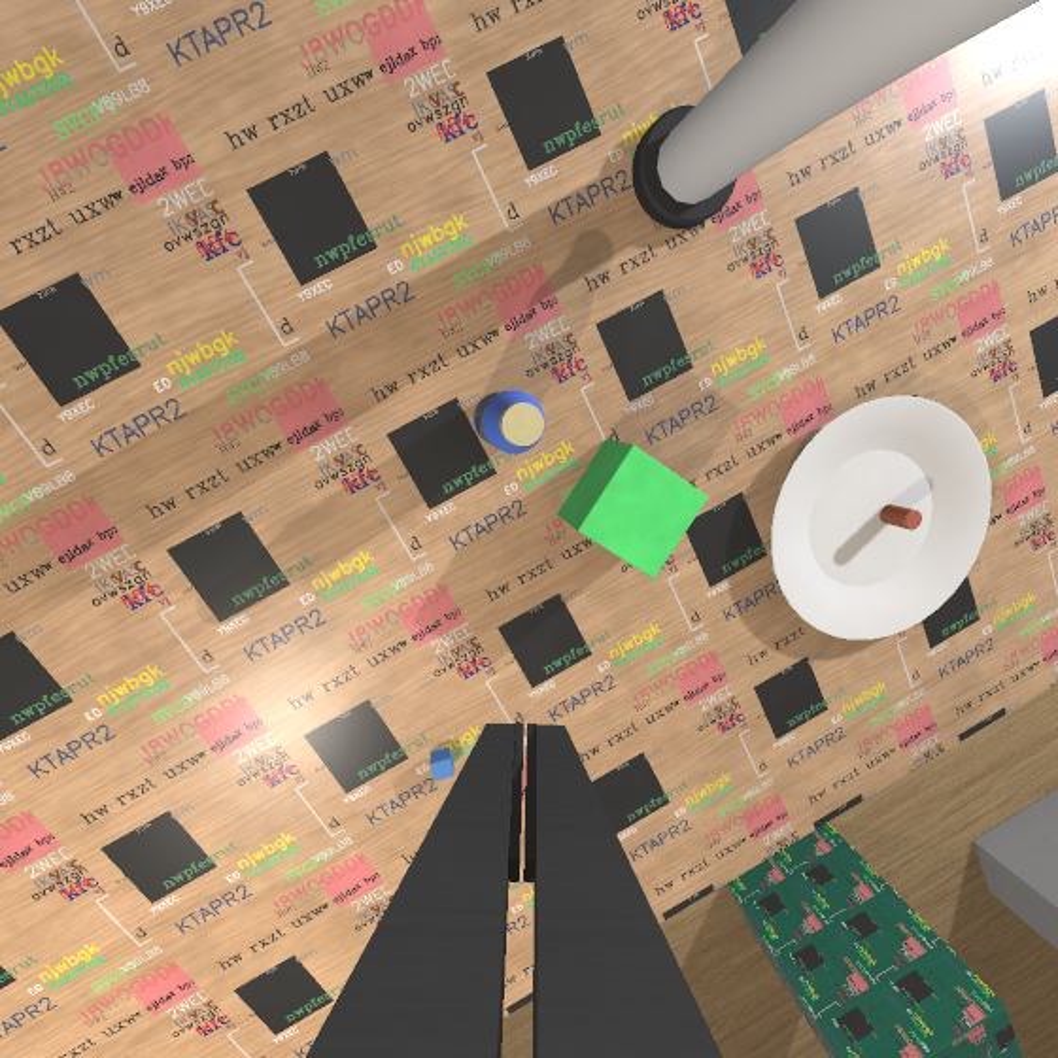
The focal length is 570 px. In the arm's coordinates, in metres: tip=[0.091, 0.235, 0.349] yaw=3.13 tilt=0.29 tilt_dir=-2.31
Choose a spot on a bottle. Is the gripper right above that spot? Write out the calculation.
Bottle: at (511, 420)
Going straight down, the gripper lands at: (448, 491)
Gap right in the picture ≈ 0.038 m
Gap up in the picture ≈ 0.069 m
Picture right, in the arm's axes = (cos(yaw), sin(yaw)) = (cos(3.13), sin(3.13)) = (-1.000, 0.012)
Picture up, in the arm's axes = (-sin(yaw), cos(yaw)) = (-0.012, -1.000)
Move = gap right × picture right + gap up × picture up = 0.038 × (-1.000, 0.012) + 0.069 × (-0.012, -1.000) = (-0.039, -0.069) m
New position = tip + move = (0.091, 0.235) + (-0.039, -0.069) = (0.052, 0.166) m
Distance to move = √((-0.039)² + (-0.069)²) = 0.079 m
Lined up (within 0.02 m)? 0.079 ≥ 0.02, so no
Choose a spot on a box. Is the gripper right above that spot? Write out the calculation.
Box: at (631, 505)
Going straight down, the gripper lands at: (448, 491)
Gap right in the picture ≈ 0.150 m
Gap up in the picture ≈ 0.000 m
Picture right, in the arm's axes = (cos(yaw), sin(yaw)) = (cos(3.13), sin(3.13)) = (-1.000, 0.012)
Picture up, in the arm's axes = (-sin(yaw), cos(yaw)) = (-0.012, -1.000)
Move = gap right × picture right + gap up × picture up = 0.150 × (-1.000, 0.012) + 0.000 × (-0.012, -1.000) = (-0.150, 0.002) m
New position = tip + move = (0.091, 0.235) + (-0.150, 0.002) = (-0.059, 0.237) m
Distance to move = √((-0.150)² + 0.002²) = 0.150 m
Lined up (within 0.02 m)? 0.150 ≥ 0.02, so no
